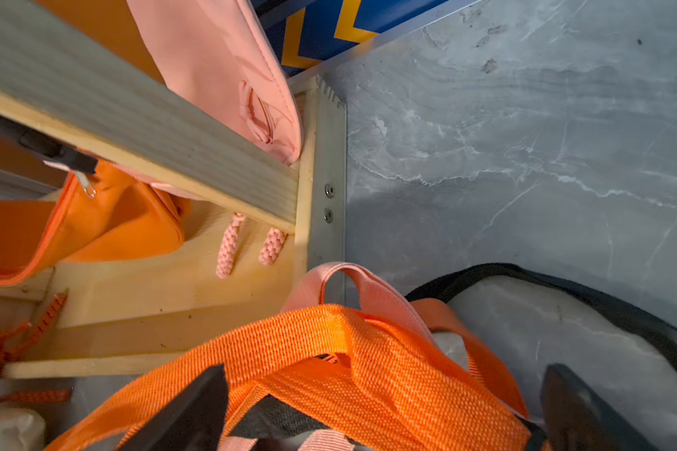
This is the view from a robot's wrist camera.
The lateral move that lines the hand up with the narrower orange strap at column 442, row 311 is 0.036 metres to the right.
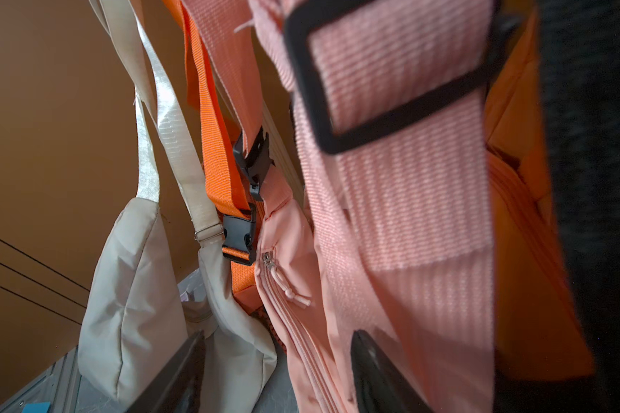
The lateral move that lines the hand up with the wide pink strap at column 219, row 14 is 0.031 metres to the left.
